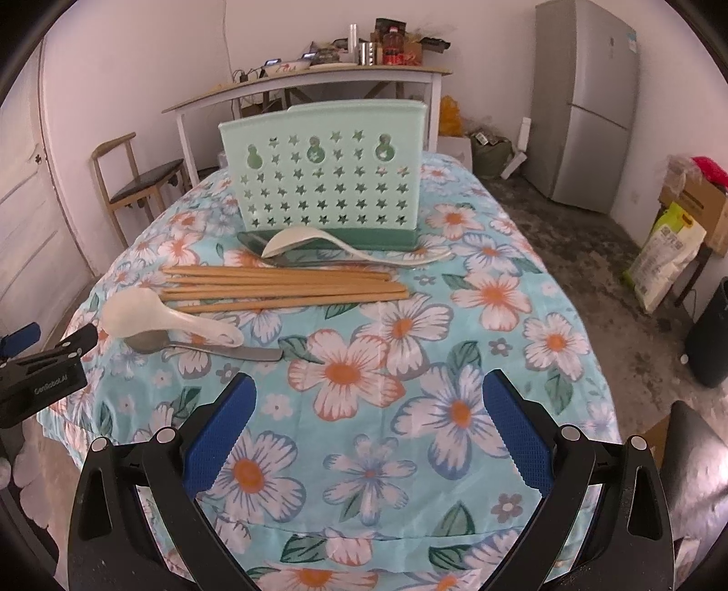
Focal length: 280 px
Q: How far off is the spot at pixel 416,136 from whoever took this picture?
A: 19.7 cm
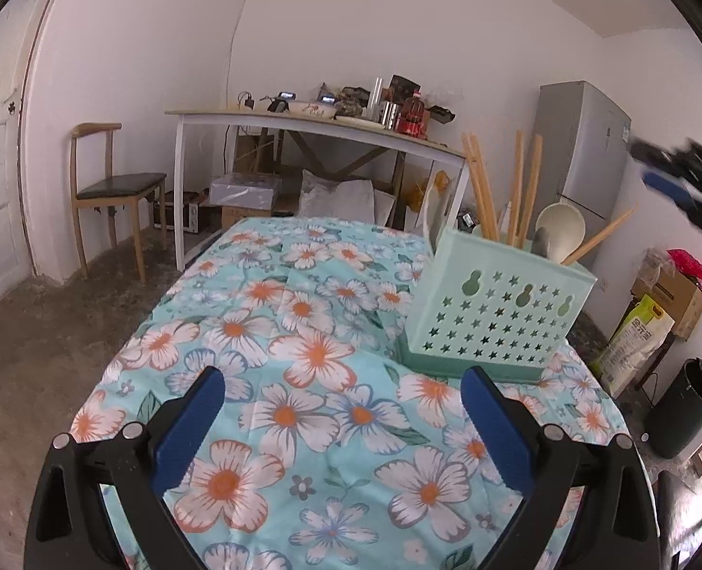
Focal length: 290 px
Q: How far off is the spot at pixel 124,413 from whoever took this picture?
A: 14.6 cm
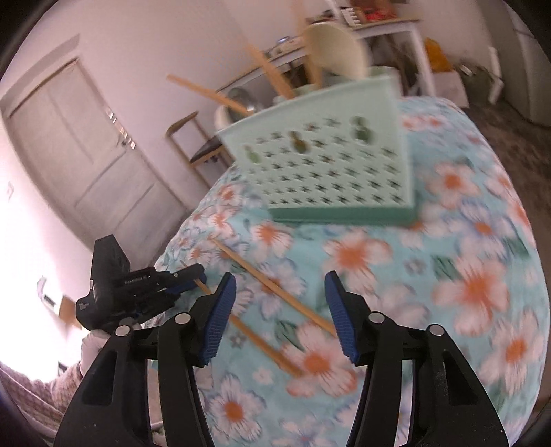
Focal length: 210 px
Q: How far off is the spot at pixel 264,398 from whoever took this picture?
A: 13.2 cm
